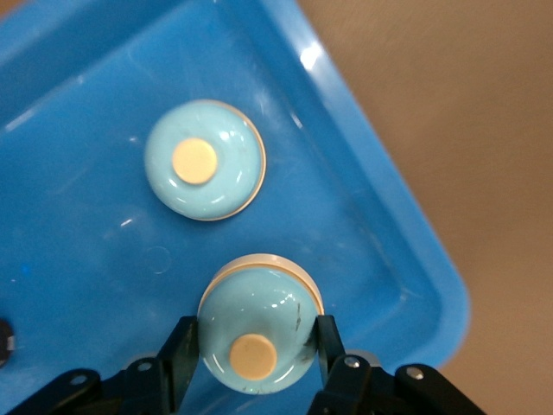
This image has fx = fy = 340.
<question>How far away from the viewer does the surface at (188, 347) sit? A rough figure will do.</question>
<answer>14 cm.</answer>
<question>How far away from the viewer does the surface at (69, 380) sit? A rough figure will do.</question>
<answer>10 cm.</answer>
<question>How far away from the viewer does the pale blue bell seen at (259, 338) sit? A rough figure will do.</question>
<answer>14 cm.</answer>
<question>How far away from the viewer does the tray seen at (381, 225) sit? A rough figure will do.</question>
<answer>19 cm.</answer>
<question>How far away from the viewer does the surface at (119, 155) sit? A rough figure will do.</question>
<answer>19 cm.</answer>
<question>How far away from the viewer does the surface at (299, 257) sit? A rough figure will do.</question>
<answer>20 cm.</answer>
